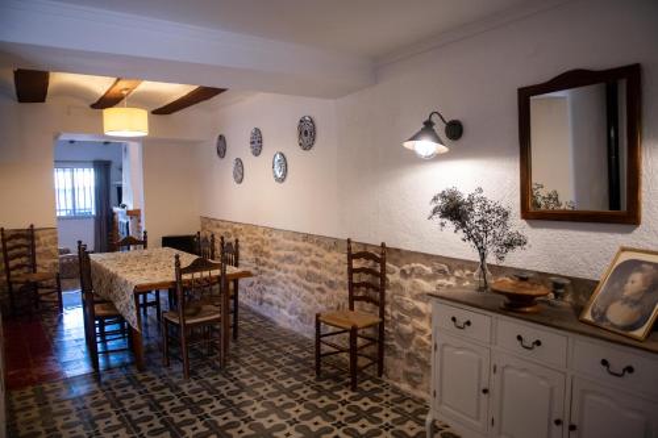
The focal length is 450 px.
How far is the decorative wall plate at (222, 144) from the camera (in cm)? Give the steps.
Opposite edges: (221, 134), (221, 158)
Actual size: about 32.1 cm
Size in pixels = 158 - 134 = 24 px
Distance = focal length * actual size / size in pixels = 450 * 32.1 / 24 = 601.9 cm
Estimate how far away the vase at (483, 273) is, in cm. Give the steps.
Opposite edges: (483, 255), (483, 292)
Actual size: about 19.6 cm
Size in pixels = 292 - 255 = 37 px
Distance = focal length * actual size / size in pixels = 450 * 19.6 / 37 = 238.4 cm
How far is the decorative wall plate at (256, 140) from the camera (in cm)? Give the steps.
Opposite edges: (255, 127), (255, 156)
Actual size: about 32.8 cm
Size in pixels = 156 - 127 = 29 px
Distance = focal length * actual size / size in pixels = 450 * 32.8 / 29 = 509.0 cm
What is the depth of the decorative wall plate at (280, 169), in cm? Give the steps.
Opposite edges: (280, 151), (280, 183)
Actual size: about 32.1 cm
Size in pixels = 183 - 151 = 32 px
Distance = focal length * actual size / size in pixels = 450 * 32.1 / 32 = 451.4 cm
